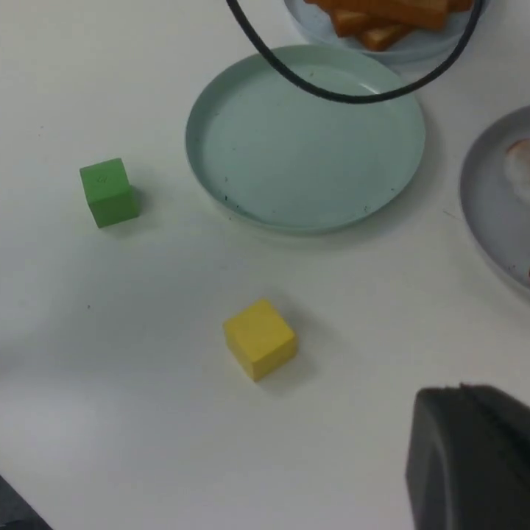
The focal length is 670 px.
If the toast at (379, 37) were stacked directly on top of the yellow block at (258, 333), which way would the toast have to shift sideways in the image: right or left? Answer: left
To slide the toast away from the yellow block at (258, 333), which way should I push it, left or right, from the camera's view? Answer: right
